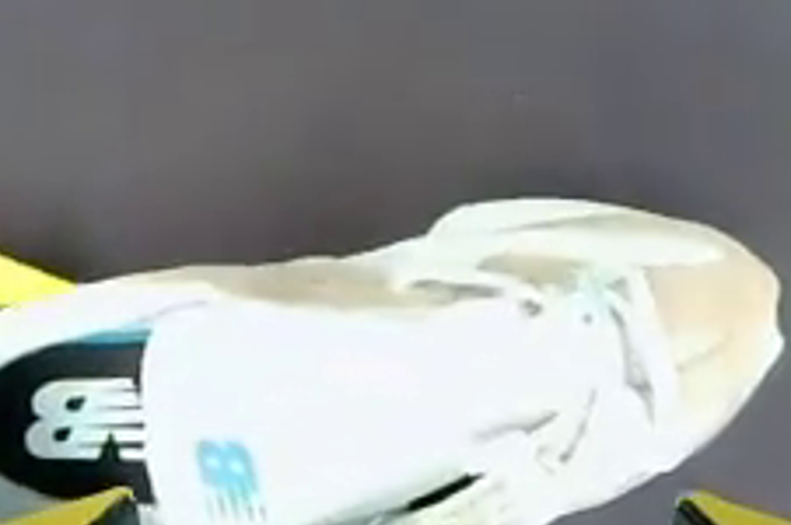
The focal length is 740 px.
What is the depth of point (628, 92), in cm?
28.2
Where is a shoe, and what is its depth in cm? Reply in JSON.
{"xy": [439, 372], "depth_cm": 18.0}
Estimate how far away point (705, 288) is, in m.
0.215
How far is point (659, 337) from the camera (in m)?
0.204
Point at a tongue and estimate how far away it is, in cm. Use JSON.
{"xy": [292, 470], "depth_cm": 17.0}
